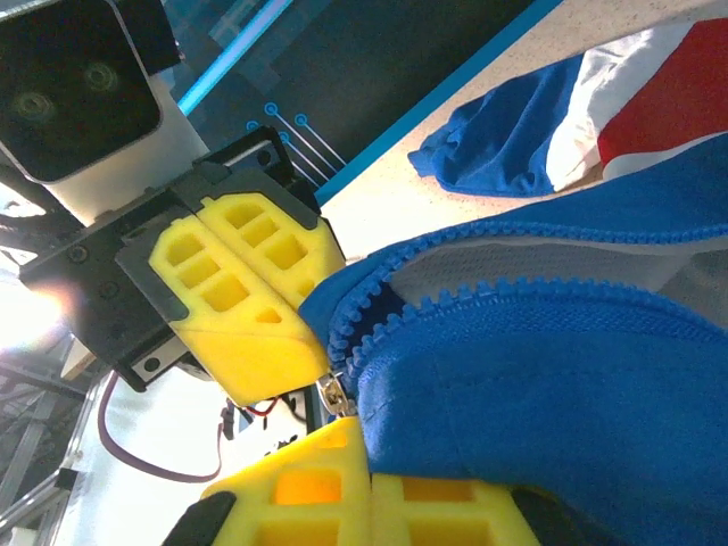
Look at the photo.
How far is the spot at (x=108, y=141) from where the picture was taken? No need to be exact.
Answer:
I'd estimate 5 in.
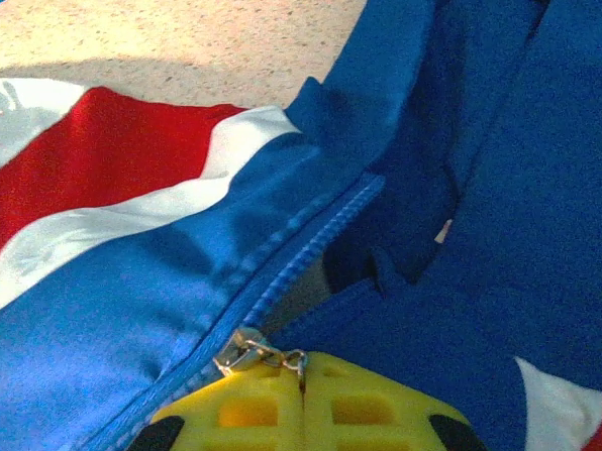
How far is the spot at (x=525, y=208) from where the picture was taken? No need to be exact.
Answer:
I'd estimate 7 in.
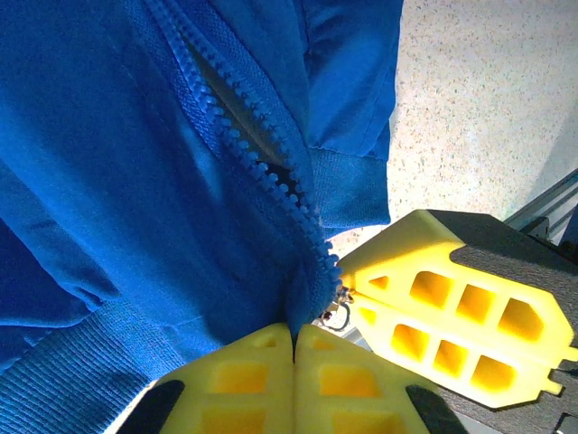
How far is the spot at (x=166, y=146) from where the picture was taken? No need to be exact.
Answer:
I'd estimate 4 in.
